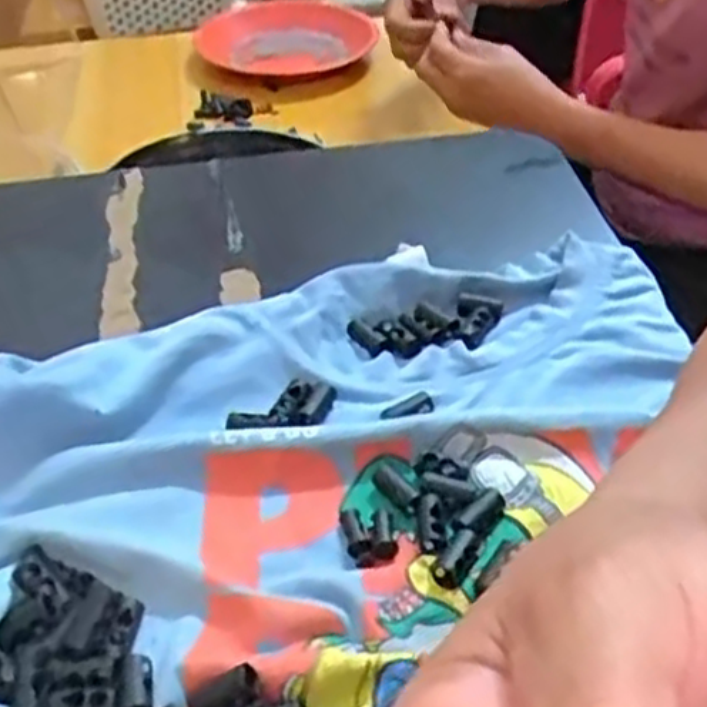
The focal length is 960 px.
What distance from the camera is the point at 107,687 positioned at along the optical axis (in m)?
0.264

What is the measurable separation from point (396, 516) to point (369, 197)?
0.689 feet

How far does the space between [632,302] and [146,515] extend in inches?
8.18

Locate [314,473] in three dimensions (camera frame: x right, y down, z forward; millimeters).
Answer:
(-13, 40, 321)

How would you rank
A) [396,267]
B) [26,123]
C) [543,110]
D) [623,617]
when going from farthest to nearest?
1. [26,123]
2. [543,110]
3. [396,267]
4. [623,617]

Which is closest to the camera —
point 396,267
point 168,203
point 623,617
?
point 623,617

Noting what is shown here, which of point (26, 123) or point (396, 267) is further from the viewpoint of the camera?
point (26, 123)

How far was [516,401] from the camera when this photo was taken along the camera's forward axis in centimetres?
34.3

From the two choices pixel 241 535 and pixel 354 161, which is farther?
pixel 354 161

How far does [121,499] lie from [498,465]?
0.125 metres

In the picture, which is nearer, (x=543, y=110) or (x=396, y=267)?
(x=396, y=267)

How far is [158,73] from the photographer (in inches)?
42.00

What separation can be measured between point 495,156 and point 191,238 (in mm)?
155

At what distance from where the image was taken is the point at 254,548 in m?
0.302

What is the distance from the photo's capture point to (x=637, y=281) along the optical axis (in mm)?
396

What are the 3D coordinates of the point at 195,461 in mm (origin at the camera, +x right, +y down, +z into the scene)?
(-52, 36, 322)

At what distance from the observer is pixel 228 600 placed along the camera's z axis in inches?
11.04

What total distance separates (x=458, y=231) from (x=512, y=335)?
106mm

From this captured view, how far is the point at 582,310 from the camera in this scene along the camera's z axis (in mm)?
382

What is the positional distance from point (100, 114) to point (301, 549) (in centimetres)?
85.6

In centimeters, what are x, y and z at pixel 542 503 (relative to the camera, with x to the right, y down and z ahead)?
(6.1, 4.8, 30.8)

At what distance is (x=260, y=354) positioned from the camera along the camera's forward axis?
359 millimetres

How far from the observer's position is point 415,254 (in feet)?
1.284
